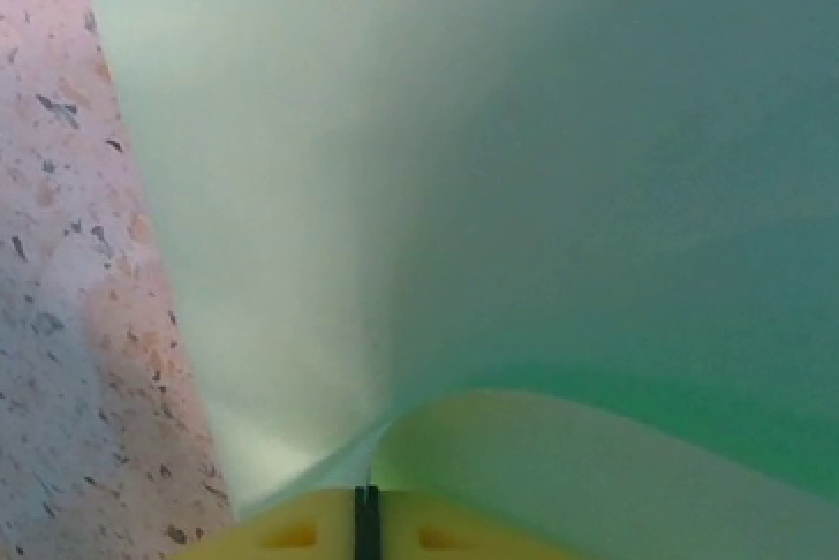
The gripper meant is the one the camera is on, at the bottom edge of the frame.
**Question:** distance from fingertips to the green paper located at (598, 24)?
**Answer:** It's 0.06m.

